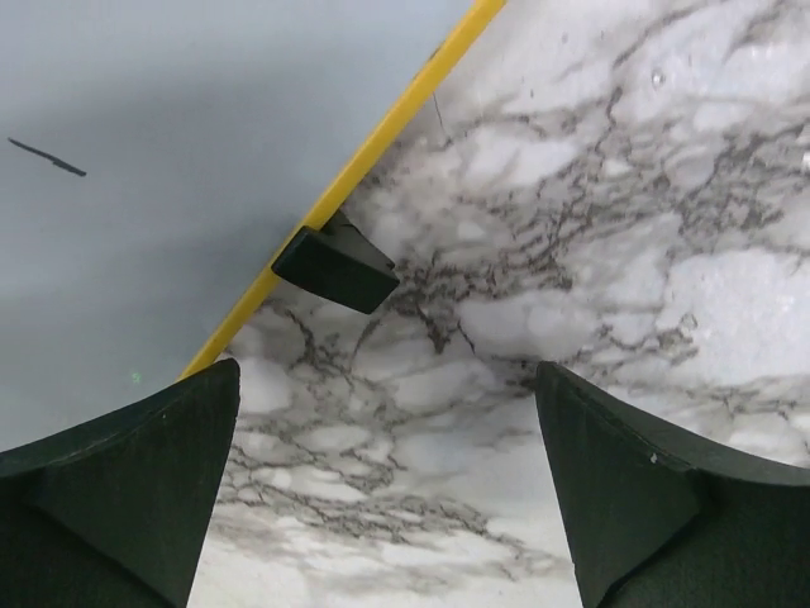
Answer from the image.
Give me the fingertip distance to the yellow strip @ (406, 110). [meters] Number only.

0.074

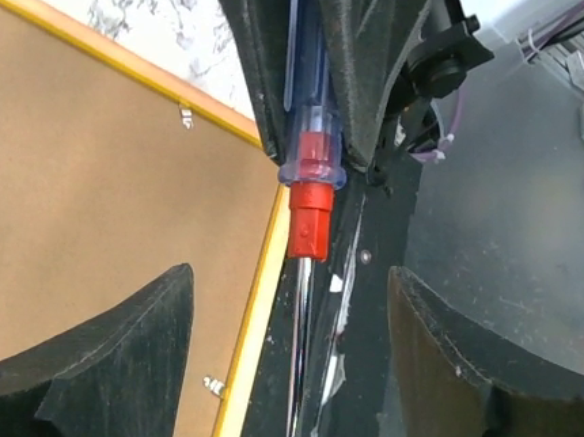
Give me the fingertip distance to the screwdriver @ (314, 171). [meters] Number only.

0.031

